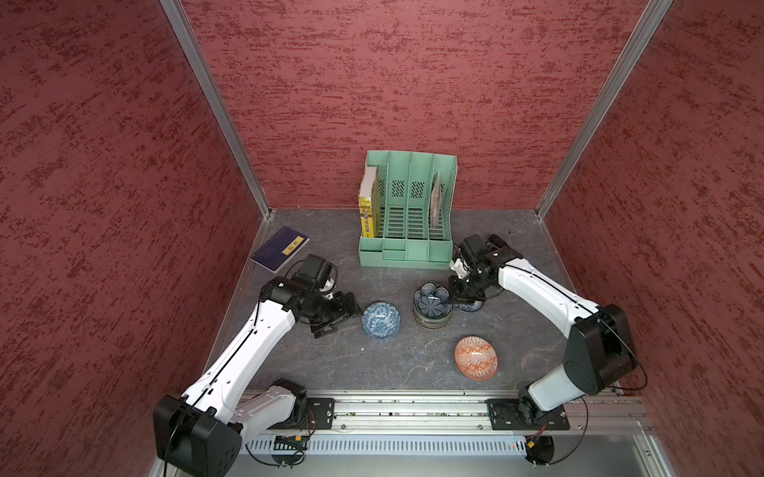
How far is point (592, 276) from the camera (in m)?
0.97
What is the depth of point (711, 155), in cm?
60.7
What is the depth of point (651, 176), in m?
0.75
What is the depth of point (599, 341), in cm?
44.1
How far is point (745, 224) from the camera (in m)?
0.55
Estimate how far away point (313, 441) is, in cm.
72.0
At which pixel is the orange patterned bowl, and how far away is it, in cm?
(475, 356), 84.1 cm
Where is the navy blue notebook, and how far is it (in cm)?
(277, 249), 109.2 cm
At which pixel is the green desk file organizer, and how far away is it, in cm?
(416, 189), 118.2 cm
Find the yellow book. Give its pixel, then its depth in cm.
(369, 194), 90.6 cm
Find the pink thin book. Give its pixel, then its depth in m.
(435, 193), 1.028 m
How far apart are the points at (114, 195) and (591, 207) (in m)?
1.29
